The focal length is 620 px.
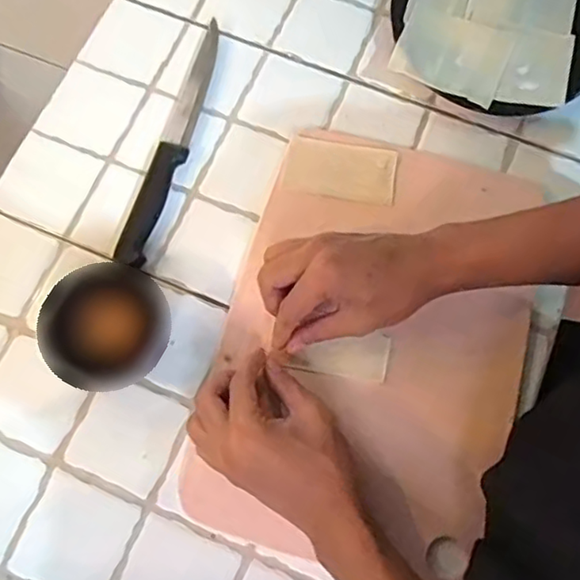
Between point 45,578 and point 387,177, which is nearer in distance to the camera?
point 45,578

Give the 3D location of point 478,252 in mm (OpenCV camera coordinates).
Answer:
(128, -26, 422)

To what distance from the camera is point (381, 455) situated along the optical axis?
47.1 cm

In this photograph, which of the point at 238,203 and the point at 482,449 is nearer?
the point at 482,449

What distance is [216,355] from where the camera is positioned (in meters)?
0.494

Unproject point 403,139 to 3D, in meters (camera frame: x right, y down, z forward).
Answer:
(0.105, -0.139, 0.572)

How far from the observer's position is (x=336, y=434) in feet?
1.455

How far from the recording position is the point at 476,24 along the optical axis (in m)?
0.588

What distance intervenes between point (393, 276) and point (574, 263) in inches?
4.65

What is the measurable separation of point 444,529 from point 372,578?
0.298 feet

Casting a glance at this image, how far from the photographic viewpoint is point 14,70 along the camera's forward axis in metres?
1.596

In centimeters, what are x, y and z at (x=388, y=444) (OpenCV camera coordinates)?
(7.5, 11.8, 47.2)

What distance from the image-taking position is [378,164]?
1.802 feet

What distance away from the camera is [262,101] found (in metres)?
0.580

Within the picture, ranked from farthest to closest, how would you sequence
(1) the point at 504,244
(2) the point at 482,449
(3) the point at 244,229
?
(3) the point at 244,229 → (2) the point at 482,449 → (1) the point at 504,244

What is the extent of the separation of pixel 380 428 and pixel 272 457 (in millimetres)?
101

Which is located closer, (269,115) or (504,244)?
(504,244)

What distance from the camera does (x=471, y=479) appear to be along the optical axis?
1.498 feet

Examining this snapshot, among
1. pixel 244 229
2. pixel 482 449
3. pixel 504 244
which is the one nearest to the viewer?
pixel 504 244

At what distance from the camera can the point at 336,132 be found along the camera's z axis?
1.855ft

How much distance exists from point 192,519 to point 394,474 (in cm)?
15.6

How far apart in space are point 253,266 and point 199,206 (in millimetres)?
78

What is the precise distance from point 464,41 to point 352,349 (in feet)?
1.034
